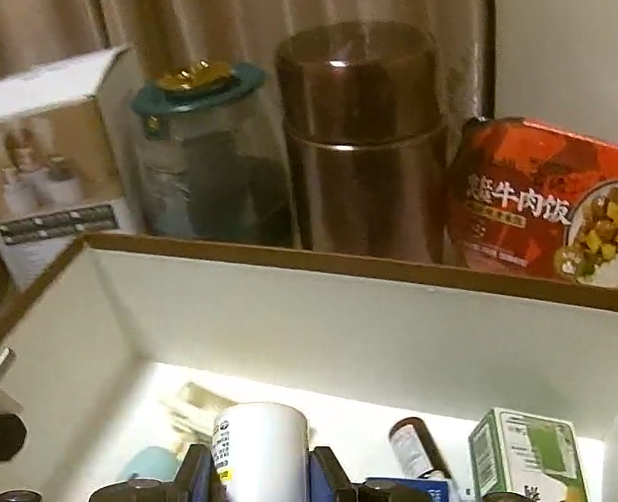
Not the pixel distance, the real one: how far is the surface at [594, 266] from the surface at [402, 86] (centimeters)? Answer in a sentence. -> From the surface at [594, 266] to the surface at [402, 86] it is 18.5 cm.
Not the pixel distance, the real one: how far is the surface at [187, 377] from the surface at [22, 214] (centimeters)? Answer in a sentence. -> From the surface at [187, 377] to the surface at [22, 214] it is 19.5 cm.
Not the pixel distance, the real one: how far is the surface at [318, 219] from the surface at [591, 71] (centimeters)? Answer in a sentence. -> From the surface at [318, 219] to the surface at [591, 71] it is 40.1 cm.
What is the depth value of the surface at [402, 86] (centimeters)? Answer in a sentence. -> Relative to the camera, the surface at [402, 86] sits at a depth of 33.4 cm.
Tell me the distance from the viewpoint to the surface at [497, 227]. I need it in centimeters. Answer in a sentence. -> Along the camera's viewing axis, the surface at [497, 227] is 41.0 cm out.
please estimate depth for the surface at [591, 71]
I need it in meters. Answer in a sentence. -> The distance between the lens and the surface at [591, 71] is 0.565 m.
